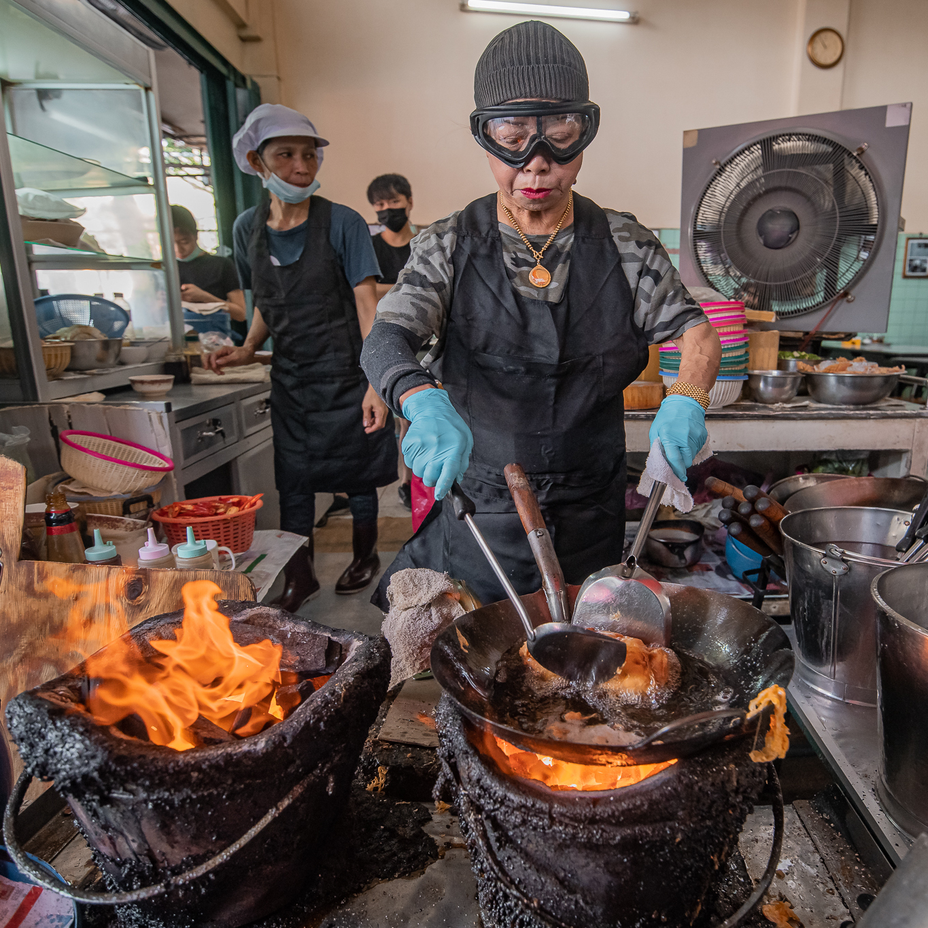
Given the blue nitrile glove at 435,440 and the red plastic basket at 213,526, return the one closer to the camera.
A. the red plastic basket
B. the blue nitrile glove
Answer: B. the blue nitrile glove
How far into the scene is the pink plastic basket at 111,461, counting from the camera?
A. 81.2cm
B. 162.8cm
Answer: B. 162.8cm
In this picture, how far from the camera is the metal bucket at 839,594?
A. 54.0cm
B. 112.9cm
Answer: B. 112.9cm
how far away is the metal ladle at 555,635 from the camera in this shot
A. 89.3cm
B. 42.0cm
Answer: A. 89.3cm
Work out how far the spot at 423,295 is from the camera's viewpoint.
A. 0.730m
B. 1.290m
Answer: B. 1.290m
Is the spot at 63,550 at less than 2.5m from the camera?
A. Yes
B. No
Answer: A. Yes
